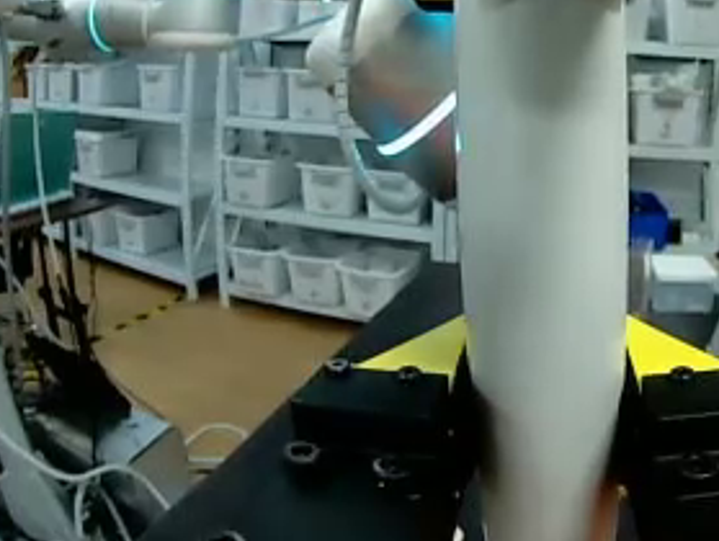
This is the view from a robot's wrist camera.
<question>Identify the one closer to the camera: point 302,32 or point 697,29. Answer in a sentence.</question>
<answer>Comparing point 302,32 with point 697,29, the nearer to the camera is point 697,29.</answer>
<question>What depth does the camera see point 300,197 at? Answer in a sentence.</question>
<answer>In this image, the depth of point 300,197 is roughly 9.4 feet.</answer>
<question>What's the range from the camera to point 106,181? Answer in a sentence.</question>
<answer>From the lens, point 106,181 is about 10.1 feet away.</answer>
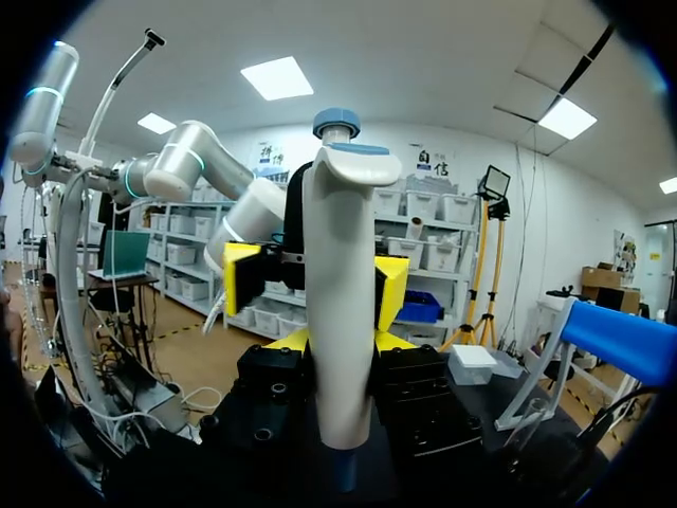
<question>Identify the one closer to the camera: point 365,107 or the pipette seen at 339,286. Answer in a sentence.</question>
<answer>Comparing point 365,107 with the pipette seen at 339,286, the nearer to the camera is the pipette seen at 339,286.</answer>
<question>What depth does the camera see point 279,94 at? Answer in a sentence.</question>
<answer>In this image, the depth of point 279,94 is roughly 6.3 feet.</answer>
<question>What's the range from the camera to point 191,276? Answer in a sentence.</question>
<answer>From the lens, point 191,276 is about 8.7 feet away.</answer>
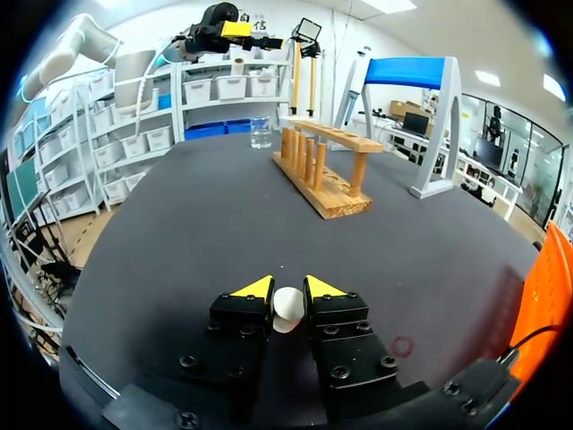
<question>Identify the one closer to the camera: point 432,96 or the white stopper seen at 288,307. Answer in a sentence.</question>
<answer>Comparing point 432,96 with the white stopper seen at 288,307, the nearer to the camera is the white stopper seen at 288,307.</answer>
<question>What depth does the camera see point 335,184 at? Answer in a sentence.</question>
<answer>In this image, the depth of point 335,184 is roughly 0.8 feet.</answer>
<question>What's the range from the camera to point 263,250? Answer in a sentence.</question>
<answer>From the lens, point 263,250 is about 0.5 feet away.</answer>
